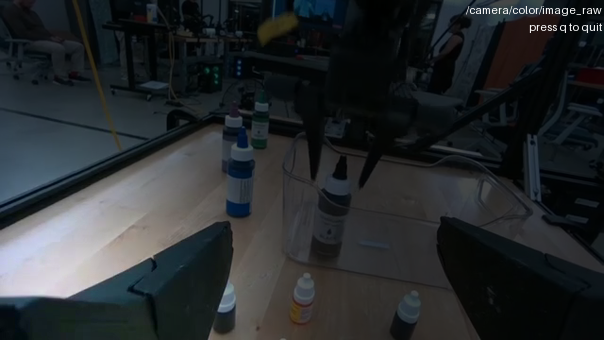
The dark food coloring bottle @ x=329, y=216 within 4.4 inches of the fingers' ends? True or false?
False.
